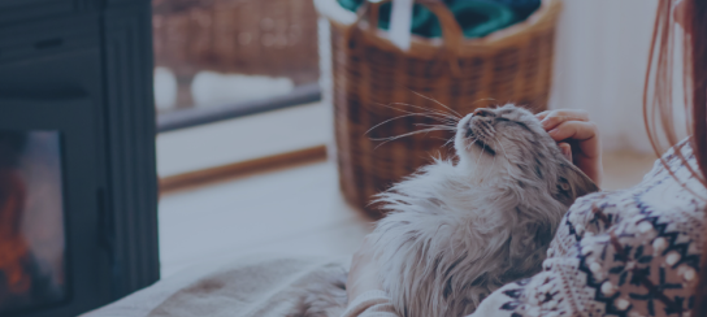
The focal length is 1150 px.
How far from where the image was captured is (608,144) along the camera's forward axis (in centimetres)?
263

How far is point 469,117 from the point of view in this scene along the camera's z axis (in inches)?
41.2

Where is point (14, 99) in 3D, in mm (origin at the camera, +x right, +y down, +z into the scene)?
(-424, -74, 1432)

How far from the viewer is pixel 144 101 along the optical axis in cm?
155

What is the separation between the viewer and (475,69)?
2.13 meters

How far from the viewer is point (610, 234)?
86 centimetres

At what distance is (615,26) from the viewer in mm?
2512

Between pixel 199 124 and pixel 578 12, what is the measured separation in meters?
0.89

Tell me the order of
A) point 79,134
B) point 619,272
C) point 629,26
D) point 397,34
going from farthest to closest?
point 629,26 > point 397,34 > point 79,134 > point 619,272

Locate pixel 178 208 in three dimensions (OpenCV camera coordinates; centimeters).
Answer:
(-37, 10, 239)

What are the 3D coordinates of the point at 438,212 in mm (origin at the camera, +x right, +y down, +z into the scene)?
(77, 49, 1043)

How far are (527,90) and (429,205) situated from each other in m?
1.24

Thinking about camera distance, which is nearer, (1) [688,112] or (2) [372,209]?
(1) [688,112]

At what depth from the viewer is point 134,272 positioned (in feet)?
5.39

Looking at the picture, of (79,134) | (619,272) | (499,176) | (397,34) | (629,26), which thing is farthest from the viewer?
(629,26)

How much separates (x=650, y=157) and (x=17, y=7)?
1.62 m

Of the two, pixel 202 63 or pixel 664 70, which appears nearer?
pixel 664 70

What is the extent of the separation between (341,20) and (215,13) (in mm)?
619

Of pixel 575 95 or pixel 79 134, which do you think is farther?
pixel 575 95

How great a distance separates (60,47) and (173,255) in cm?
83

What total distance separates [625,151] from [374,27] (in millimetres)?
786

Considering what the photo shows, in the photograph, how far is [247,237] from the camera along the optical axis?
2.30 meters

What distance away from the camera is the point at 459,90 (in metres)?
2.14
